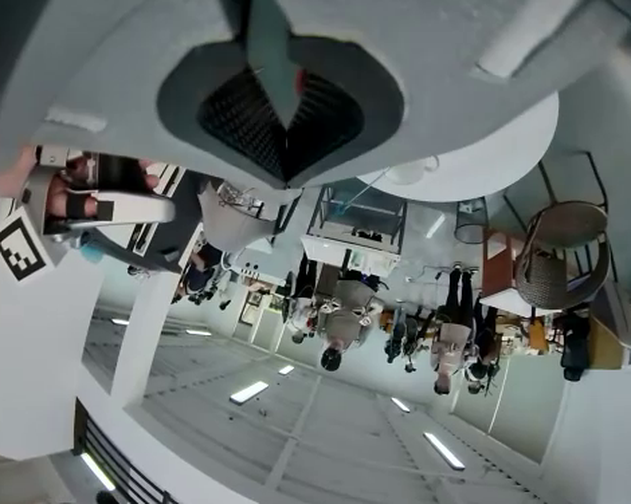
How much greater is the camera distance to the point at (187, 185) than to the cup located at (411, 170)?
approx. 2.3 feet
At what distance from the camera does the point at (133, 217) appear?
approx. 0.5 feet
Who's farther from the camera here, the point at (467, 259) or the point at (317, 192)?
the point at (467, 259)
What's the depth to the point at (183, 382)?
approx. 7.7 feet
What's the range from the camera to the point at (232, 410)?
approx. 6.9 feet
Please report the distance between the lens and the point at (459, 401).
approx. 12.7 feet
